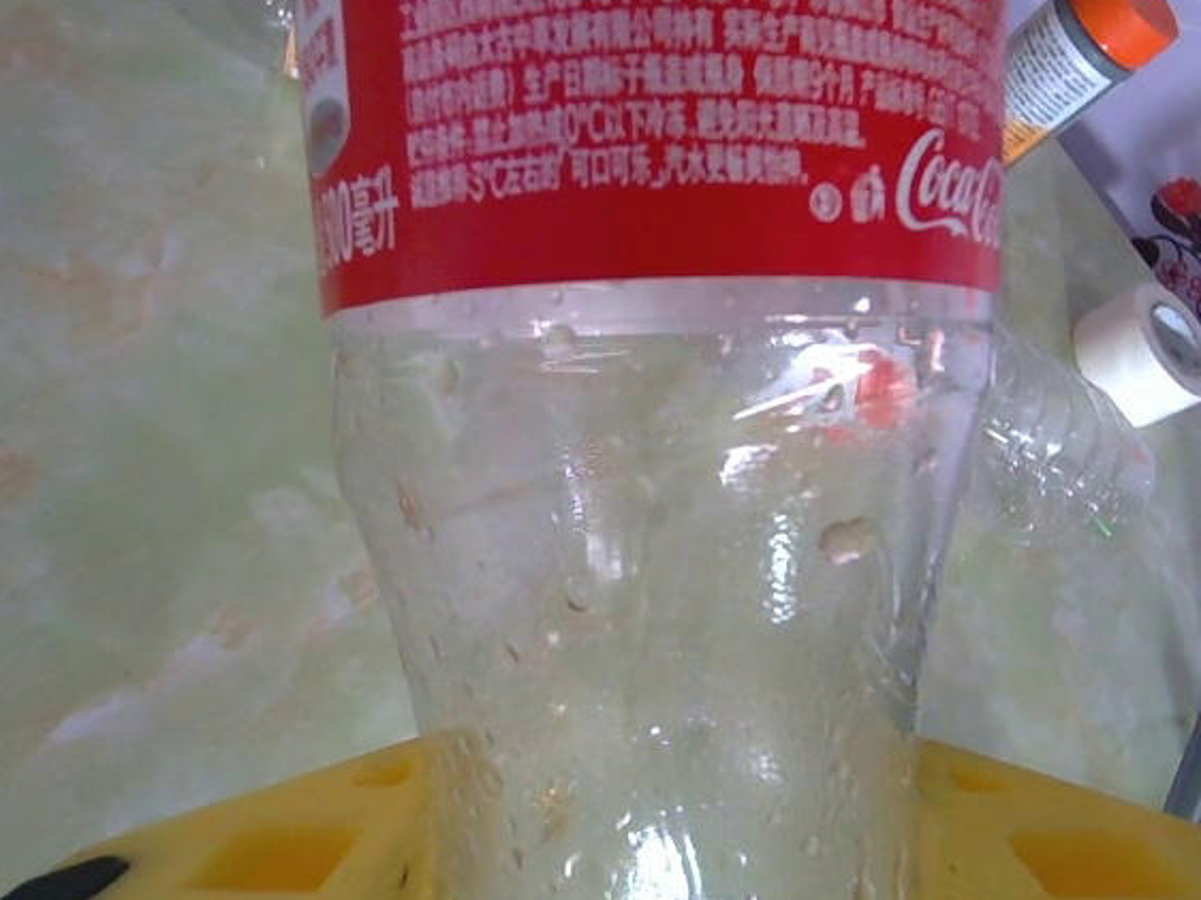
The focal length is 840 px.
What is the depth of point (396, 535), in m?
0.065
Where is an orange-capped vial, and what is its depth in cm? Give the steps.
Pixel: (1105, 24)
Endpoints: (1034, 13), (1099, 97)
Size in pixels = √((1099 − 1034)² + (97 − 13)²) = 106 px
Real size ≈ 4.9 cm
Depth = focal length × real size ÷ size in pixels = 840 × 4.9 ÷ 106 = 38.8 cm
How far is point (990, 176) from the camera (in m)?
0.066
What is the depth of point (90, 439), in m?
0.193
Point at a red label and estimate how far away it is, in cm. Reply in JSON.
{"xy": [531, 116], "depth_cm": 5.4}
